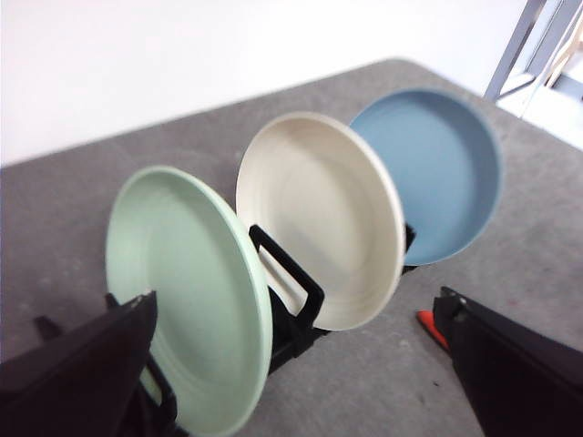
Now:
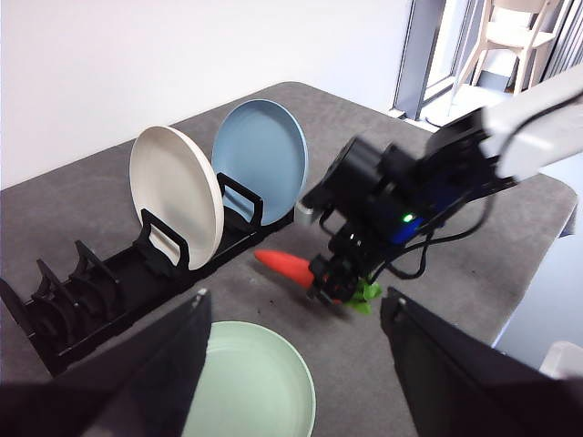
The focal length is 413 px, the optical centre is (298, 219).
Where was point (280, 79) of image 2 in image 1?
[387, 55]
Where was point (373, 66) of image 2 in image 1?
[480, 51]
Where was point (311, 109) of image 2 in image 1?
hidden
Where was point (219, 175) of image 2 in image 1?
hidden
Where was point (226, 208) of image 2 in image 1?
hidden
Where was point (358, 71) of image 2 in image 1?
[463, 55]
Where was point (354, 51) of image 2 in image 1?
[467, 31]
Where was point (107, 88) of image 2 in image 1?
[202, 38]
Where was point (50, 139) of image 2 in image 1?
[126, 94]
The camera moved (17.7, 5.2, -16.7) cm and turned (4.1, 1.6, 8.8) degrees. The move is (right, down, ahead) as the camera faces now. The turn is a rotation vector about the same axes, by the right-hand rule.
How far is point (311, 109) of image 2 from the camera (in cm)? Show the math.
Same point in image 1: hidden, so can't triangulate
Depth ≈ 107.3 cm
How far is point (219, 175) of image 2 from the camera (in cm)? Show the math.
Same point in image 1: hidden, so can't triangulate
Depth ≈ 69.3 cm
